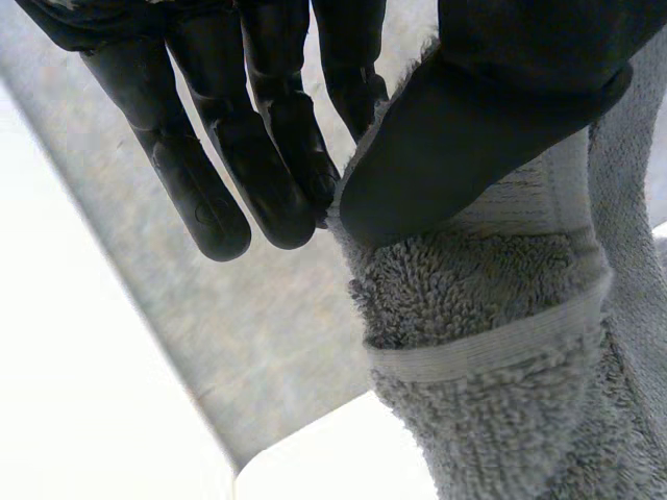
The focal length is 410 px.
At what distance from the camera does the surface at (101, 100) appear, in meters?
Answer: Roughly 0.639 m.
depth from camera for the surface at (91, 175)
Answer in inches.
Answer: Roughly 25.5 in.
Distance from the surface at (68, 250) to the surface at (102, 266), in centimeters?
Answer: Roughly 6.4 cm.
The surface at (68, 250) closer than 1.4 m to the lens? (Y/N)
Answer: Y.
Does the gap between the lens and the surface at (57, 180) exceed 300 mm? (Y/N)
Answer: Y.
